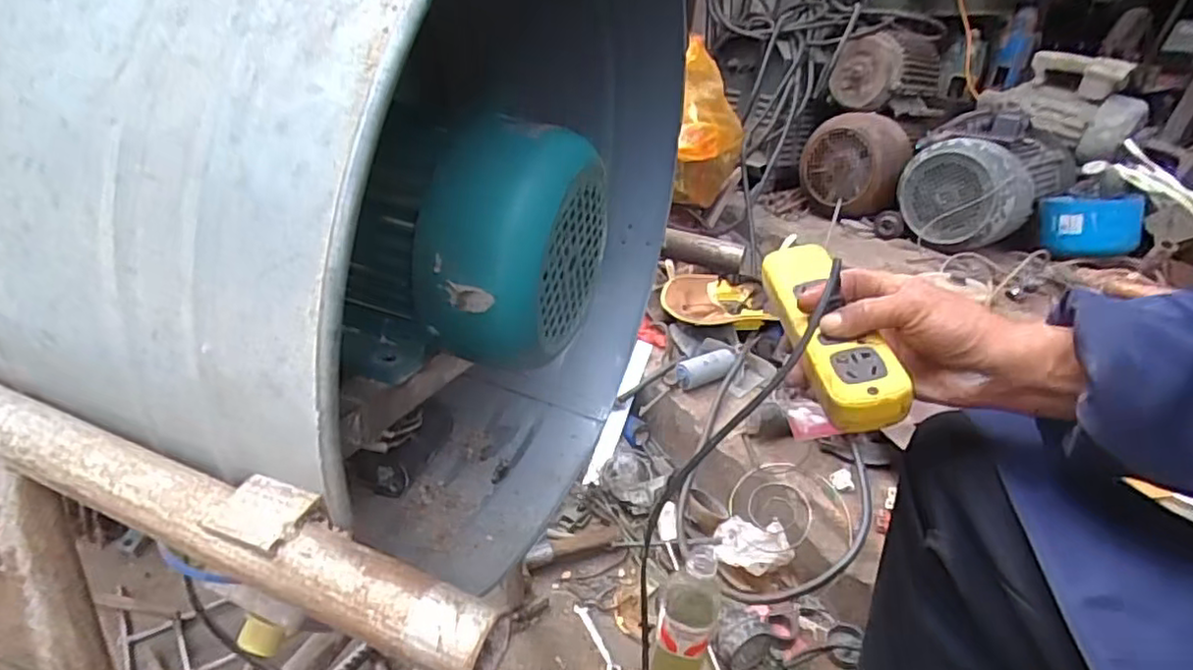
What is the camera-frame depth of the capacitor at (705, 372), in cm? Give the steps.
Edge pixels: (675, 379), (736, 358)
Real size across the line of sight ~ 11.5 cm
Size in pixels = sqrt((736 - 675)**2 + (379 - 358)**2) = 65 px
Focal length ~ 650 px
Distance from the camera = focal length * real size / size in pixels = 650 * 11.5 / 65 = 115.0 cm
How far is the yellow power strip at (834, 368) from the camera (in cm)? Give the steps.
Edge pixels: (775, 250), (887, 426)
Real size across the line of sight ~ 16.0 cm
Size in pixels = sqrt((887 - 775)**2 + (426 - 250)**2) = 209 px
Distance from the camera = focal length * real size / size in pixels = 650 * 16.0 / 209 = 49.8 cm
